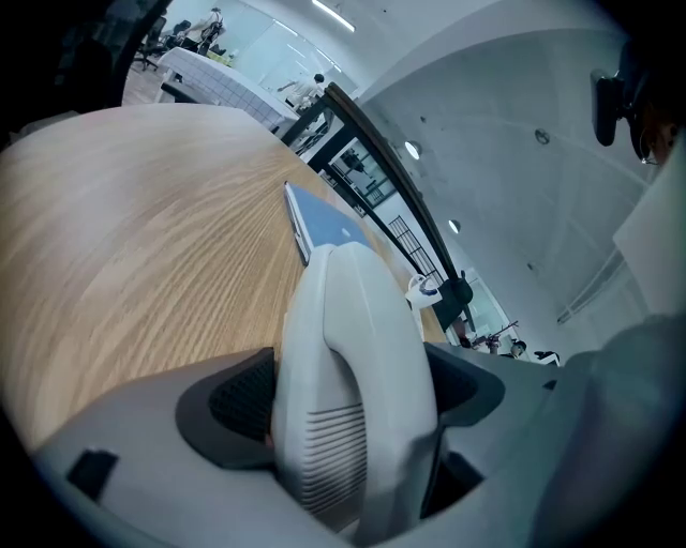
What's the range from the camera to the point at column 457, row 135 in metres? 2.42 m
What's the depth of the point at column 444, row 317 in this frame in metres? 1.15 m
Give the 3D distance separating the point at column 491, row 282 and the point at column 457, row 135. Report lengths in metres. 4.57 m
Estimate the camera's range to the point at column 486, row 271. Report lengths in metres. 4.40 m
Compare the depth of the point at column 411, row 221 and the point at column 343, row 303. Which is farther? The point at column 411, row 221
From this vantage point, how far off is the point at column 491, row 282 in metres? 4.34 m
